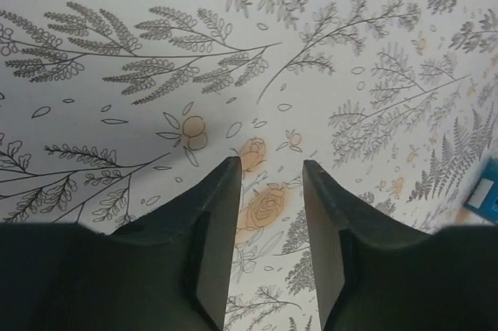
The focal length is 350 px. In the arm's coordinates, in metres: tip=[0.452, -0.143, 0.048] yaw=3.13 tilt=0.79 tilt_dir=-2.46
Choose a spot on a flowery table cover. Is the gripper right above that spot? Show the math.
Flowery table cover: at (379, 45)
Where the gripper would land: (236, 142)
Gap right in the picture ≈ 0.101 m
Gap up in the picture ≈ 0.036 m
Picture right, in the arm's axes = (cos(yaw), sin(yaw)) = (cos(3.13), sin(3.13)) = (-1.000, 0.012)
Picture up, in the arm's axes = (-sin(yaw), cos(yaw)) = (-0.012, -1.000)
Move = gap right * picture right + gap up * picture up = 0.101 * (-1.000, 0.012) + 0.036 * (-0.012, -1.000) = (-0.101, -0.035) m
Goal = tip + move = (0.452, -0.143) + (-0.101, -0.035) = (0.351, -0.178) m
Length of the move = sqrt((-0.101)^2 + (-0.035)^2) = 0.107 m
Lined up (within 0.02 m)? 0.107 >= 0.02, so no
